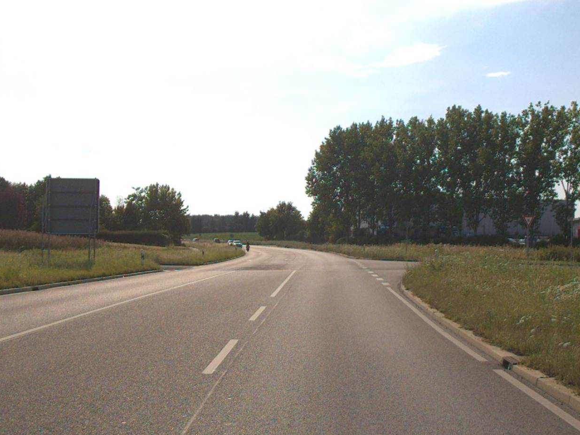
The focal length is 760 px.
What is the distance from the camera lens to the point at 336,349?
35.5ft

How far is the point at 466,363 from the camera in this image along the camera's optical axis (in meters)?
9.65

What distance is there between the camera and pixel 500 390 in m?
7.99

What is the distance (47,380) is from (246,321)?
6478 millimetres

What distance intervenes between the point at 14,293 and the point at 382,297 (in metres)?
10.2

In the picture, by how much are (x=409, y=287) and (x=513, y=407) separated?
1582cm

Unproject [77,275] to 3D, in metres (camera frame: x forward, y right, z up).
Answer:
(27.34, -7.59, -1.99)

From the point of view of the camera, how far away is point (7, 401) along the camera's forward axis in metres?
7.15

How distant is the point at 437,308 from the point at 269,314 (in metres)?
3.68

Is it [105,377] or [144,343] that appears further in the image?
[144,343]

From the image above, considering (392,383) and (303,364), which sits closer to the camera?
(392,383)

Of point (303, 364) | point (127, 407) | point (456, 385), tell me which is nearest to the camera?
point (127, 407)

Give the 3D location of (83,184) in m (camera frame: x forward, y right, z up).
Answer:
(36.86, -9.92, 1.49)

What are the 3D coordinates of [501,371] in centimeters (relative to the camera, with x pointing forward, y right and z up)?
(912, 256, -178)

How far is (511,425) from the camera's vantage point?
6346mm

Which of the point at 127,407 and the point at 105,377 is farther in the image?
the point at 105,377

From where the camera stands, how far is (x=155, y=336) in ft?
40.0

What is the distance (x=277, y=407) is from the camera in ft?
23.0

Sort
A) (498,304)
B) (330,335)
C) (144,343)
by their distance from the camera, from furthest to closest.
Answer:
(498,304) → (330,335) → (144,343)

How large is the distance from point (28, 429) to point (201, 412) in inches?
58.5

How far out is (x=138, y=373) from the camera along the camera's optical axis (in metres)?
8.88

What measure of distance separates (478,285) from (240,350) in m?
9.92

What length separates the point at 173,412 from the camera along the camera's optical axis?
6823 millimetres
